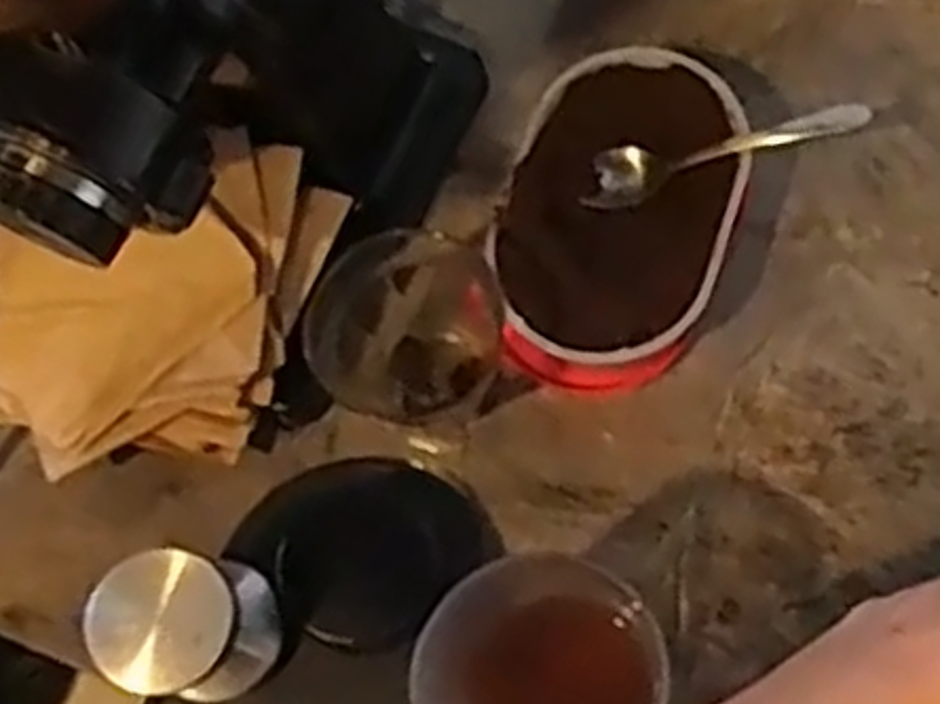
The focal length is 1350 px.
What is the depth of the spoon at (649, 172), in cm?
60.7
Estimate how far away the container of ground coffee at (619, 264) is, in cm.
61.8
